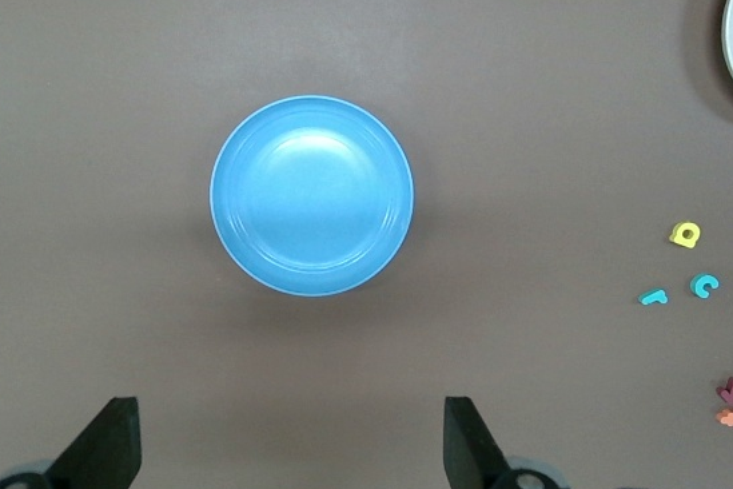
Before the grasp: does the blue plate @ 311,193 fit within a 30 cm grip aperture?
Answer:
Yep
